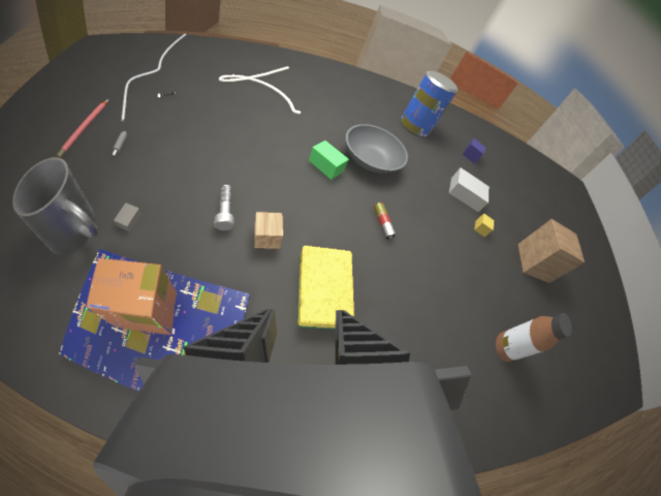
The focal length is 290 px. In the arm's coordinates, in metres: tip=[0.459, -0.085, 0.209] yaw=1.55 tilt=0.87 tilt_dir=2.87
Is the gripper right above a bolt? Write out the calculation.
Bolt: at (224, 217)
Spot straight below the gripper: (276, 358)
Gap right in the picture ≈ -0.072 m
Gap up in the picture ≈ 0.144 m
Picture right, in the arm's axes = (cos(yaw), sin(yaw)) = (cos(1.55), sin(1.55)) = (0.021, 1.000)
Picture up, in the arm's axes = (-sin(yaw), cos(yaw)) = (-1.000, 0.021)
Move = gap right × picture right + gap up × picture up = -0.072 × (0.021, 1.000) + 0.144 × (-1.000, 0.021) = (-0.146, -0.069) m
Goal = tip + move = (0.459, -0.085) + (-0.146, -0.069) = (0.313, -0.154) m
Length of the move = √((-0.146)² + (-0.069)²) = 0.161 m
Lined up (within 0.02 m)? 0.161 ≥ 0.02, so no
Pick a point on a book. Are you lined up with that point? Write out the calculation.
Book: at (126, 345)
Spot straight below the gripper: (276, 358)
Gap right in the picture ≈ -0.153 m
Gap up in the picture ≈ -0.010 m, ignoring height (the point only appears above the landing spot because of the viewpoint)
Picture right, in the arm's axes = (cos(yaw), sin(yaw)) = (cos(1.55), sin(1.55)) = (0.021, 1.000)
Picture up, in the arm's axes = (-sin(yaw), cos(yaw)) = (-1.000, 0.021)
Move = gap right × picture right + gap up × picture up = -0.153 × (0.021, 1.000) + (-0.010) × (-1.000, 0.021) = (0.007, -0.153) m
Goal = tip + move = (0.459, -0.085) + (0.007, -0.153) = (0.466, -0.238) m
Length of the move = √(0.007² + (-0.153)²) = 0.153 m
Lined up (within 0.02 m)? 0.153 ≥ 0.02, so no
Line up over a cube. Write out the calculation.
Cube: at (269, 229)
Spot straight below the gripper: (276, 358)
Gap right in the picture ≈ -0.021 m
Gap up in the picture ≈ 0.131 m
Picture right, in the arm's axes = (cos(yaw), sin(yaw)) = (cos(1.55), sin(1.55)) = (0.021, 1.000)
Picture up, in the arm's axes = (-sin(yaw), cos(yaw)) = (-1.000, 0.021)
Move = gap right × picture right + gap up × picture up = -0.021 × (0.021, 1.000) + 0.131 × (-1.000, 0.021) = (-0.131, -0.018) m
Goal = tip + move = (0.459, -0.085) + (-0.131, -0.018) = (0.328, -0.103) m
Length of the move = √((-0.131)² + (-0.018)²) = 0.132 m
Already lined up (within 0.02 m)? 0.132 ≥ 0.02, so no
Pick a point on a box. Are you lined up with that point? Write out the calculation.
Box: at (132, 296)
Spot straight below the gripper: (276, 358)
Gap right in the picture ≈ -0.127 m
Gap up in the picture ≈ 0.023 m
Picture right, in the arm's axes = (cos(yaw), sin(yaw)) = (cos(1.55), sin(1.55)) = (0.021, 1.000)
Picture up, in the arm's axes = (-sin(yaw), cos(yaw)) = (-1.000, 0.021)
Move = gap right × picture right + gap up × picture up = -0.127 × (0.021, 1.000) + 0.023 × (-1.000, 0.021) = (-0.026, -0.127) m
Goal = tip + move = (0.459, -0.085) + (-0.026, -0.127) = (0.433, -0.212) m
Length of the move = √((-0.026)² + (-0.127)²) = 0.130 m
Lined up (within 0.02 m)? 0.130 ≥ 0.02, so no
